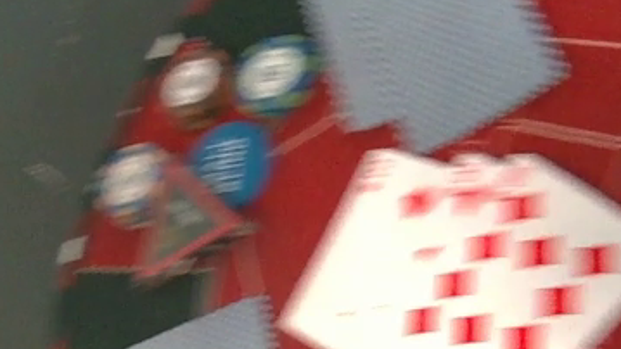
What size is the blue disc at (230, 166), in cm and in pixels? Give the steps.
Real size ≈ 3.7 cm
Edges: (211, 187), (264, 130)
Apparent size = √((264 - 211)² + (187 - 130)²) = 78 px
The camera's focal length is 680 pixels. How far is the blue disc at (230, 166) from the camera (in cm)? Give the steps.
Distance = focal length × real size / apparent size = 680 × 3.7 / 78 = 32.3 cm
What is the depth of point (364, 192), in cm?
28.4
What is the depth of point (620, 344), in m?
0.214
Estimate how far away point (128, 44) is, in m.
0.411
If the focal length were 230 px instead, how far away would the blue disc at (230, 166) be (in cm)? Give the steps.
Distance = focal length × real size / apparent size = 230 × 3.7 / 78 = 10.9 cm
